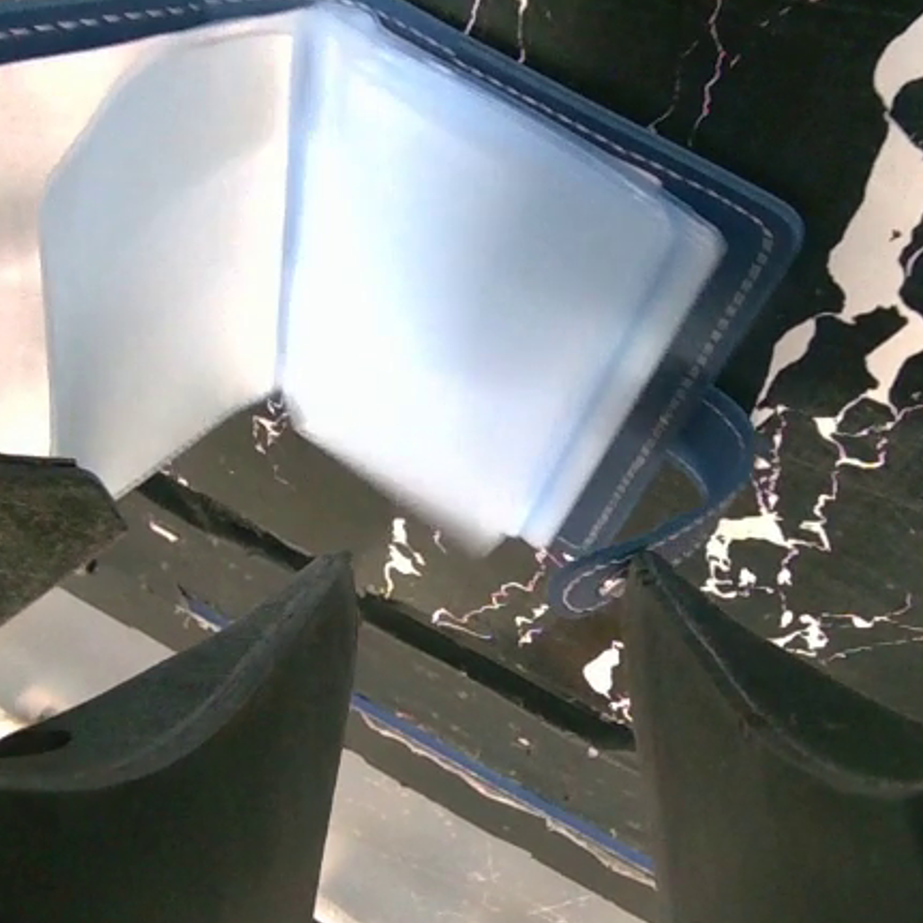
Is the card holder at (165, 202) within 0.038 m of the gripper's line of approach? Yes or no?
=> no
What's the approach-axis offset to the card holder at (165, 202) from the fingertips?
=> Estimated 0.050 m.
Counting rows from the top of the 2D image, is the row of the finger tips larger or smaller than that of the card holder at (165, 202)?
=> The row number is larger for the finger tips.
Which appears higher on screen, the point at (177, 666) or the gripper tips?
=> The gripper tips are higher in the picture.
